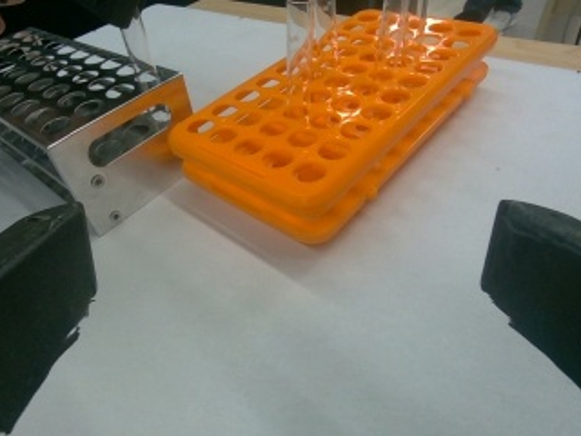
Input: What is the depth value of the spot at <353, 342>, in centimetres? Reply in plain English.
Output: The distance between the lens and the spot at <353, 342> is 19.3 centimetres.
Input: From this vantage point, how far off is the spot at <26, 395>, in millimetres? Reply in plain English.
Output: Seen from the camera, the spot at <26, 395> lies at a depth of 62 millimetres.
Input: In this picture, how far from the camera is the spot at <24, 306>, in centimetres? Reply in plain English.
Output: Along the camera's viewing axis, the spot at <24, 306> is 6.2 centimetres out.
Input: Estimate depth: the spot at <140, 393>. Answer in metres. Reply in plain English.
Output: The spot at <140, 393> lies at roughly 0.181 metres from the camera.
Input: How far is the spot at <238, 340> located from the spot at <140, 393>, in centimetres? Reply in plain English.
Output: From the spot at <238, 340> to the spot at <140, 393> it is 5.2 centimetres.
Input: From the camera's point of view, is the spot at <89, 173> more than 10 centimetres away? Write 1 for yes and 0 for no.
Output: 1
